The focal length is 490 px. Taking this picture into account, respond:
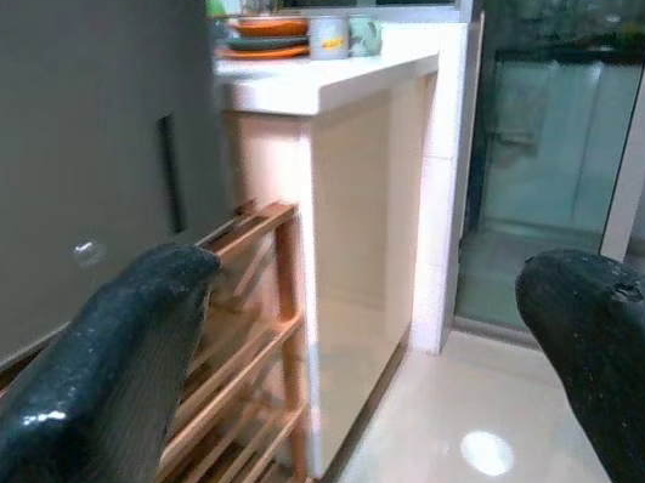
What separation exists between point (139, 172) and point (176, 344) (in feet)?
1.29

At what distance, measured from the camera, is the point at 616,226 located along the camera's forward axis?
1097 millimetres

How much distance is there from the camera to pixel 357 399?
3.279 ft

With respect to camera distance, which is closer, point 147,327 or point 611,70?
point 147,327

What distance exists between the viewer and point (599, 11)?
96.7 cm

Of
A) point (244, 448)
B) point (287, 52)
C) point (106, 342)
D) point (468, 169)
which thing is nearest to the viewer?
point (106, 342)

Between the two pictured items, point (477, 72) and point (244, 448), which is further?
point (477, 72)

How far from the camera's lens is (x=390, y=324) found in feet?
3.61

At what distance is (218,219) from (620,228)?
3.124 feet

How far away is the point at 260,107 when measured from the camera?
1.997 feet

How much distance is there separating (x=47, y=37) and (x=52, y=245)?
15.3 cm

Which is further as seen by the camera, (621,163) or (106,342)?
(621,163)

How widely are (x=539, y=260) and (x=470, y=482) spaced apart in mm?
1004

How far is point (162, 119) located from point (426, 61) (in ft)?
2.09

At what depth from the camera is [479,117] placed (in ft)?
3.75

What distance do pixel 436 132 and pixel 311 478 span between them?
72.3 cm

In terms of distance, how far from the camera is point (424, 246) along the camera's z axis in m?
1.17

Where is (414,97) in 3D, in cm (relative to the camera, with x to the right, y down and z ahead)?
(18.1, -28.2, 95.4)

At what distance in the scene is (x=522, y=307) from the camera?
10.1cm

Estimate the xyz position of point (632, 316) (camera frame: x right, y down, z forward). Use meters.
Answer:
(0.044, 0.011, 0.070)

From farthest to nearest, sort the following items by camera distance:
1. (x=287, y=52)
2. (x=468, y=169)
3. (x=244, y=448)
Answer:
(x=468, y=169)
(x=287, y=52)
(x=244, y=448)

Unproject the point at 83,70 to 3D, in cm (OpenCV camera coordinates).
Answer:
(-18.3, -13.0, 37.3)

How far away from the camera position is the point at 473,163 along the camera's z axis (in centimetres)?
118.4
